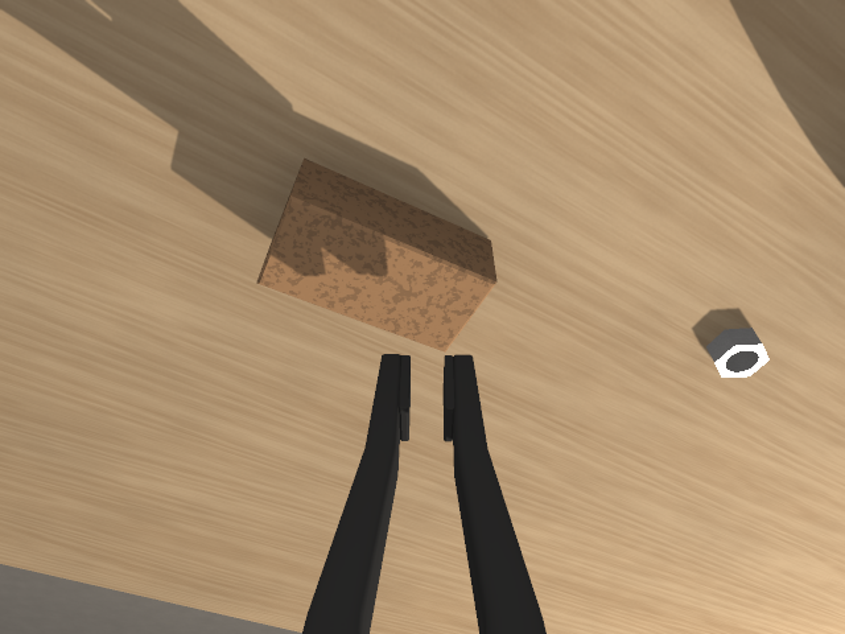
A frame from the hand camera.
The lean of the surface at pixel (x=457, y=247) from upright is 0 degrees.
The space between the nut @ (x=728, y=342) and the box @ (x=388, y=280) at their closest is 9.2 centimeters.
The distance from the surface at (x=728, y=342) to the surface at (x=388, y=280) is 12.2 centimeters.
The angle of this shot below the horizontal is 49 degrees.
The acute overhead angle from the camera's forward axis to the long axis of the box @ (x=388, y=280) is 64 degrees.
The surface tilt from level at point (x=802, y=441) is 0 degrees.
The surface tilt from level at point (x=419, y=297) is 0 degrees.
